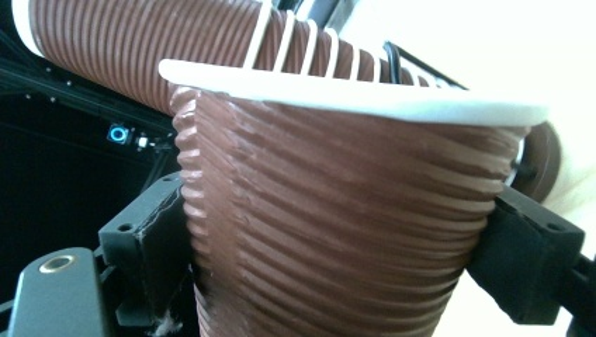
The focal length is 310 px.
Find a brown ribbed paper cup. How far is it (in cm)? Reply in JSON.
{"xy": [338, 207], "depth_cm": 5.5}
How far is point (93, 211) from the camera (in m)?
1.26
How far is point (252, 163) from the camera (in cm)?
5.6
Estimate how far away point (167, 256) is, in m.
0.07
